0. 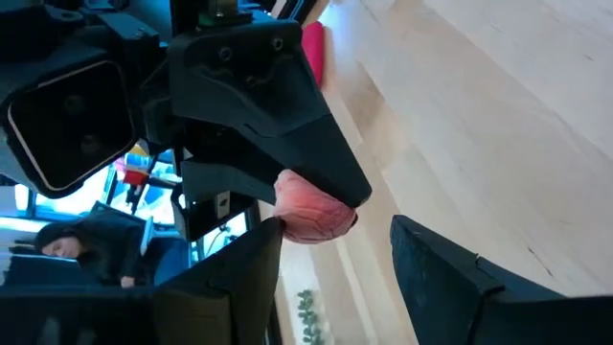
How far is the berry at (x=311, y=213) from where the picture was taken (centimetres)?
11.1 centimetres
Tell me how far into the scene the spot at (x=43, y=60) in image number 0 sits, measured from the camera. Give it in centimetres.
10.7 centimetres
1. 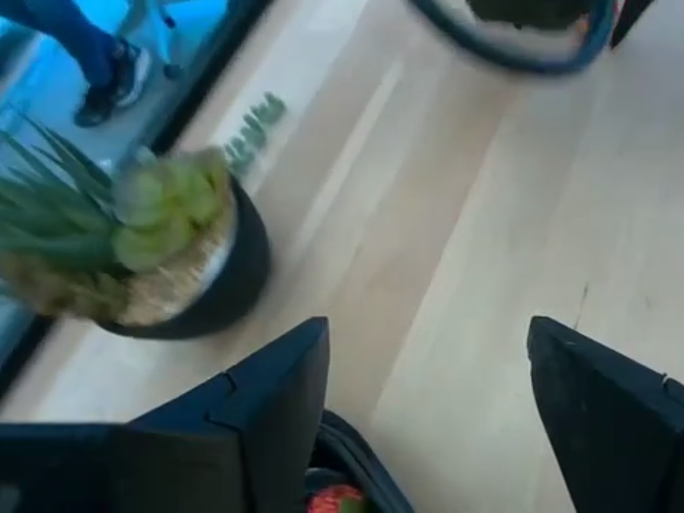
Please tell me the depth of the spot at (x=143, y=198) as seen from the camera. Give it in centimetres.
23.7 centimetres
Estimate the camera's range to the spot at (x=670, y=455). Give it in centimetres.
5.6 centimetres
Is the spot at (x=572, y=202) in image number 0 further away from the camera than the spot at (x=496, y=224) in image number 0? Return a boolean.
False
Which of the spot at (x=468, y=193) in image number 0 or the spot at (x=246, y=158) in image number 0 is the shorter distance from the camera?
The spot at (x=246, y=158) in image number 0
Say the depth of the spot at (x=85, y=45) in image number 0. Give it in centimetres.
11.6 centimetres
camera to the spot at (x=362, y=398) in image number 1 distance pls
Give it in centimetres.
23.1 centimetres
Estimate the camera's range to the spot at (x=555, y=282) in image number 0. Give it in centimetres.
19.2 centimetres
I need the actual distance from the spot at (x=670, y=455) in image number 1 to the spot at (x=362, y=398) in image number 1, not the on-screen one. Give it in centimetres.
18.3 centimetres
